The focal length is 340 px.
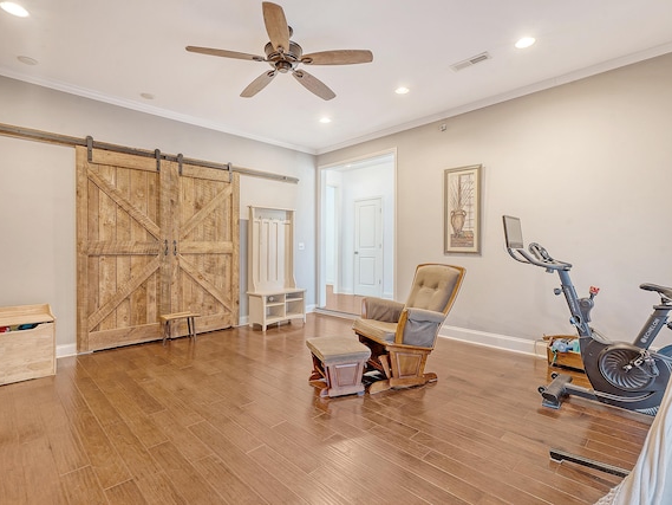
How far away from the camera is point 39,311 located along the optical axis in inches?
141

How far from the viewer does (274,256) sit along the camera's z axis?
5.51 m

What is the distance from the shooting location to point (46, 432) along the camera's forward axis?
7.44 feet

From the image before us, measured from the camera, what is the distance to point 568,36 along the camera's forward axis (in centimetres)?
286

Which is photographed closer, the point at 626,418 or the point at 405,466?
the point at 405,466

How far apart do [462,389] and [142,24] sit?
4048 mm

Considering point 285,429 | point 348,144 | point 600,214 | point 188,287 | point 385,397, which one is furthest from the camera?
point 348,144

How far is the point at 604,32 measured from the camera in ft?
9.21

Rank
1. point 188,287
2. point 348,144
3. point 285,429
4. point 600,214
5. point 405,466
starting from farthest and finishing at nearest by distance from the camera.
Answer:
point 348,144, point 188,287, point 600,214, point 285,429, point 405,466

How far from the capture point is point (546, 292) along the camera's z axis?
3.72 metres

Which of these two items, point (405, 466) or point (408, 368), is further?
point (408, 368)

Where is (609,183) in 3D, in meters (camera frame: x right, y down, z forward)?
(2.73, -0.68, 3.32)

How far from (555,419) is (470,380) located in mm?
798

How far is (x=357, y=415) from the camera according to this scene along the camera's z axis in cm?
250

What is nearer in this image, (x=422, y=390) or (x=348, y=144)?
(x=422, y=390)

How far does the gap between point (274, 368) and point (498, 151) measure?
359 centimetres

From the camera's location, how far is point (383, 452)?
203cm

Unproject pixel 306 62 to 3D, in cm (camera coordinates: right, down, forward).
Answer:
(-24, -154, 275)

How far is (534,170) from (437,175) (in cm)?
121

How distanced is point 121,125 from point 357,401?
13.8ft

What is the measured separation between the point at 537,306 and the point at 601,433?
1.72 m

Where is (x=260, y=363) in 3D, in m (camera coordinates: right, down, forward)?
(-0.80, 1.17, 3.60)

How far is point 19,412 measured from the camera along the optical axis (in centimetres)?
256
